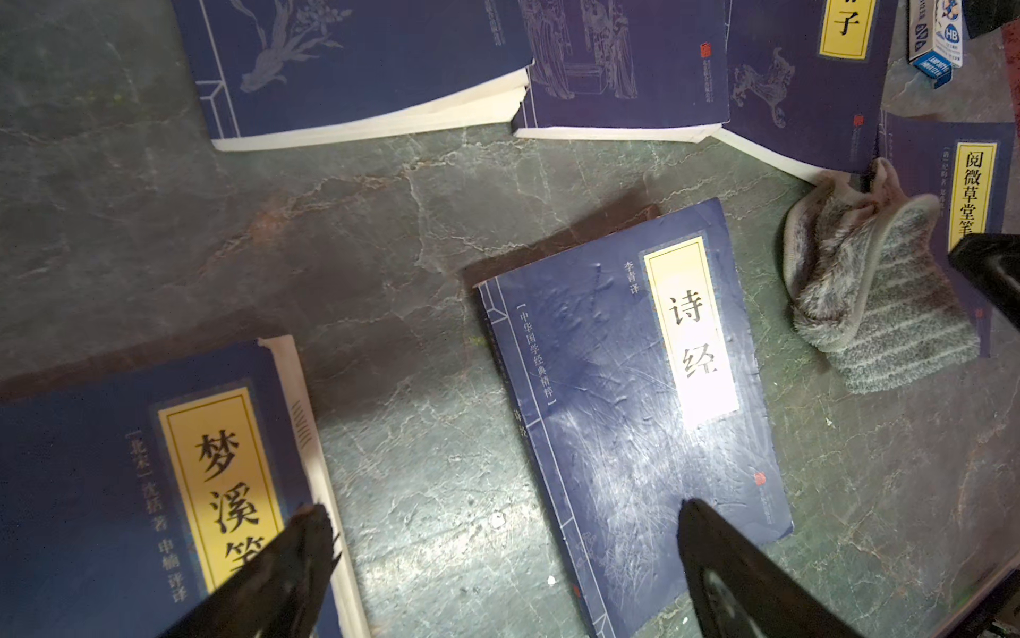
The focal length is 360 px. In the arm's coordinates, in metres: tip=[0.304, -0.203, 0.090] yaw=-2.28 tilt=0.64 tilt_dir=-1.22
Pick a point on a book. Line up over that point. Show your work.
Book: pixel (618, 322)
Spot straight below the gripper: (449, 444)
Error right in the image ≈ 0.087 m
Error up in the image ≈ 0.055 m
Image right, in the arm's axes = (cos(yaw), sin(yaw)) = (cos(-2.28), sin(-2.28)) = (-0.651, -0.759)
Image up, in the arm's axes = (-sin(yaw), cos(yaw)) = (0.759, -0.651)
Move = error right × image right + error up × image up = 0.087 × (-0.651, -0.759) + 0.055 × (0.759, -0.651) = (-0.015, -0.102) m
Goal = tip + move = (0.304, -0.203) + (-0.015, -0.102) = (0.289, -0.305) m
Length of the move = √((-0.015)² + (-0.102)²) = 0.103 m
Lined up before the move (within 0.02 m)? 0.103 ≥ 0.02, so no
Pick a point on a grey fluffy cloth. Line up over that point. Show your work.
Grey fluffy cloth: pixel (880, 313)
Spot straight below the gripper: (449, 444)
Error right in the image ≈ 0.269 m
Error up in the image ≈ 0.062 m
Image right, in the arm's axes = (cos(yaw), sin(yaw)) = (cos(-2.28), sin(-2.28)) = (-0.651, -0.759)
Image up, in the arm's axes = (-sin(yaw), cos(yaw)) = (0.759, -0.651)
Move = error right × image right + error up × image up = 0.269 × (-0.651, -0.759) + 0.062 × (0.759, -0.651) = (-0.128, -0.245) m
Goal = tip + move = (0.304, -0.203) + (-0.128, -0.245) = (0.176, -0.448) m
Length of the move = √((-0.128)² + (-0.245)²) = 0.276 m
Lined up before the move (within 0.02 m)? 0.276 ≥ 0.02, so no
